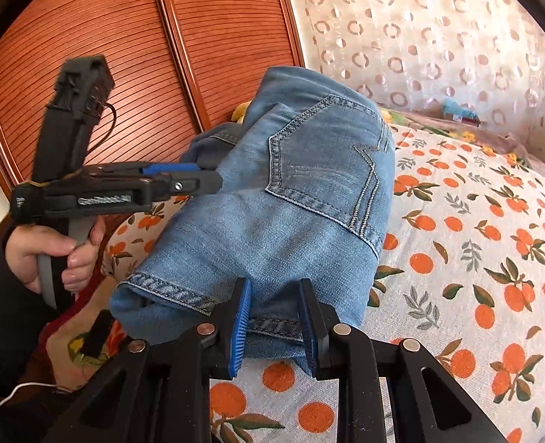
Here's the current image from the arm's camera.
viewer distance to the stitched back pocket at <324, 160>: 17 centimeters
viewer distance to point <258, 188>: 16 centimeters
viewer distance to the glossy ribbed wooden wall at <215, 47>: 68 centimeters
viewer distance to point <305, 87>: 21 centimeters
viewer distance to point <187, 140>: 77 centimeters
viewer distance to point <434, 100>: 134 centimeters
